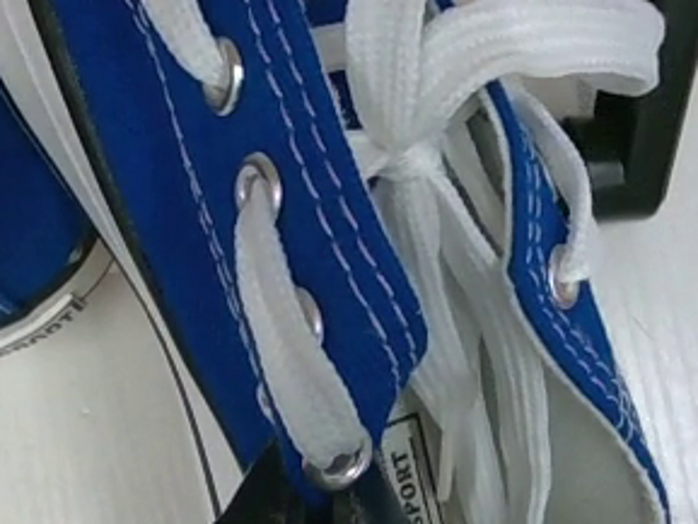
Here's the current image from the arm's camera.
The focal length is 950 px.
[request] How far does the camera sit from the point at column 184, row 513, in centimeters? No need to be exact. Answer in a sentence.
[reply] The point at column 184, row 513 appears at a camera distance of 22 cm.
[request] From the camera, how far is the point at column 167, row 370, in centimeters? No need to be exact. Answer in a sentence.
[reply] The camera sees the point at column 167, row 370 at a depth of 23 cm.
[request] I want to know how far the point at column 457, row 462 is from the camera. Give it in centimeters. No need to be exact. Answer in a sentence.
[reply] The range from the camera to the point at column 457, row 462 is 14 cm.
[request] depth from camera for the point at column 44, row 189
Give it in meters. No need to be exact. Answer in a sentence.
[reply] Along the camera's viewing axis, the point at column 44, row 189 is 0.16 m out.
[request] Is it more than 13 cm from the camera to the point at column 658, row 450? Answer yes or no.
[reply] Yes.
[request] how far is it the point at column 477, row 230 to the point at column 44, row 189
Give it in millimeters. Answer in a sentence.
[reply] From the point at column 477, row 230 to the point at column 44, row 189 it is 73 mm.
